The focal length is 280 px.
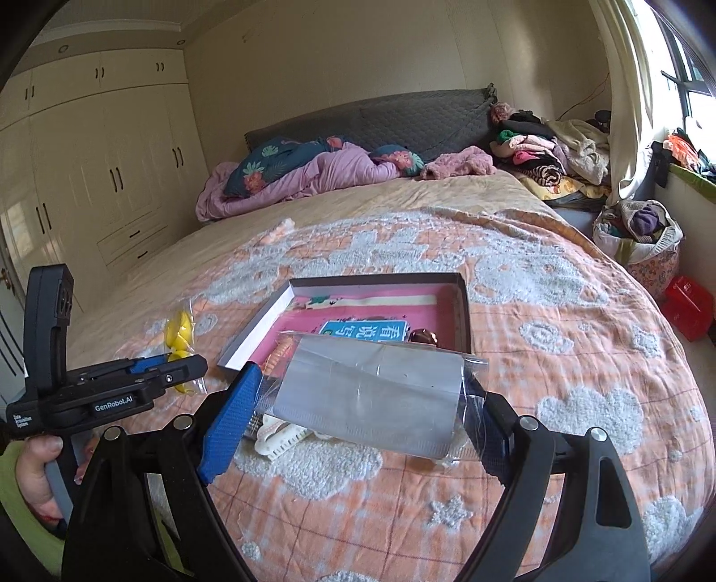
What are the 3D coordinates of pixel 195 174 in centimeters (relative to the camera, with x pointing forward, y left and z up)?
(241.4, 173.5, 129.9)

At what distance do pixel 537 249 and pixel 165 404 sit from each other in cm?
75.3

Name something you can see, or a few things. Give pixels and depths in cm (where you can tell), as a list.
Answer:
- pink quilt (313, 178): 153.6 cm
- grey card (367, 389): 9.4 cm
- wardrobe (90, 178)
- white hair clip (281, 437): 23.8 cm

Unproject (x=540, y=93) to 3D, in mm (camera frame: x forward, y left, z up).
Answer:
(1387, -1497, 1628)

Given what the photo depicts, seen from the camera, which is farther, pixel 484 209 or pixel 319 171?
pixel 319 171

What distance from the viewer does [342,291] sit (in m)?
0.476

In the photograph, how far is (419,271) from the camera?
51.9 centimetres

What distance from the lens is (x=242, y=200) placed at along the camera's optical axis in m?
1.565

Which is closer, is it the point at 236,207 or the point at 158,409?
the point at 158,409

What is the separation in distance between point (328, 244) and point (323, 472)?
1.944ft

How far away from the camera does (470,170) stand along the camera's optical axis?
129.5cm

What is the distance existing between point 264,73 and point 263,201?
160.3 centimetres

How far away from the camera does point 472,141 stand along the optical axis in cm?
165.8

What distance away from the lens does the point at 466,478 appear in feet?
0.604

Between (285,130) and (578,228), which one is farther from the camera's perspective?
(285,130)

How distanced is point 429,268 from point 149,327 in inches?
25.66

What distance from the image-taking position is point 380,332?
371 millimetres

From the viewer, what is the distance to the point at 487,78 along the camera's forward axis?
1.491 metres
